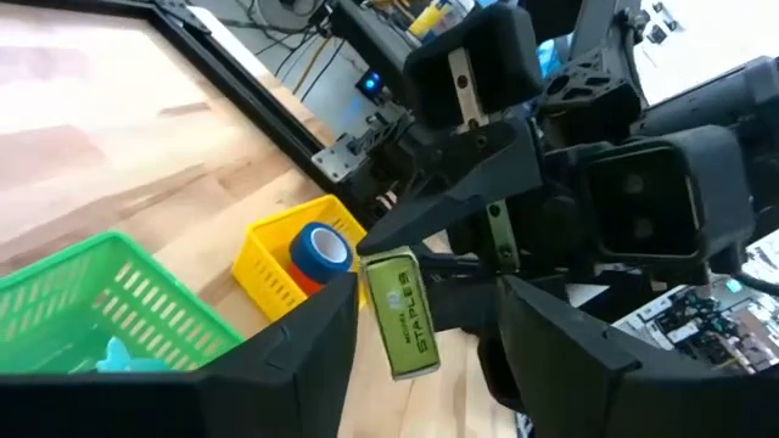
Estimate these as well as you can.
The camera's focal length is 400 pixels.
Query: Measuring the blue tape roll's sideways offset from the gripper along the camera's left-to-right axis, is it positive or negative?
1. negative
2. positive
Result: 1
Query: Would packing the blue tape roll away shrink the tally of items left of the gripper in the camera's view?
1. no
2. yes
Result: 2
